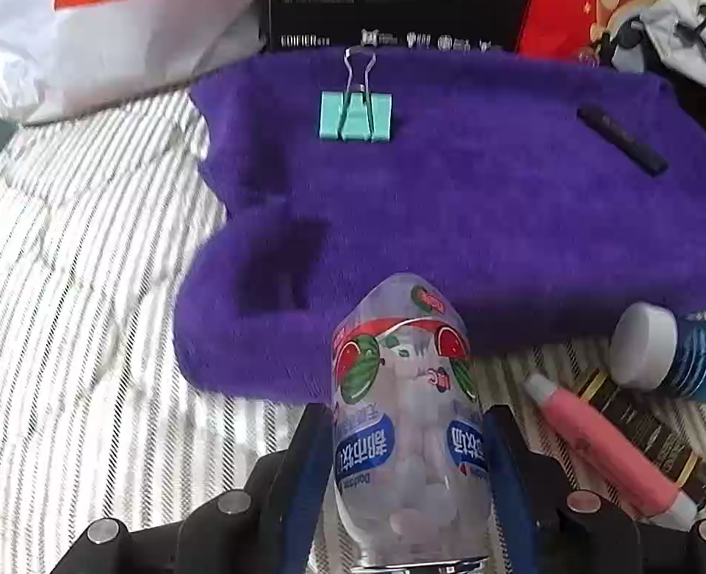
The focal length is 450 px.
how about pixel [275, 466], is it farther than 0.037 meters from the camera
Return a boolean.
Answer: true
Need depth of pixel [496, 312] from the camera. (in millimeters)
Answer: about 150 millimeters
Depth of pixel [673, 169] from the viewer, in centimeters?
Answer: about 26.6 centimeters
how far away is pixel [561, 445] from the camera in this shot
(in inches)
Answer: about 6.0 inches
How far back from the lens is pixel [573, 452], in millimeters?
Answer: about 150 millimeters
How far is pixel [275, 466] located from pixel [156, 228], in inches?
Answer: about 6.8 inches
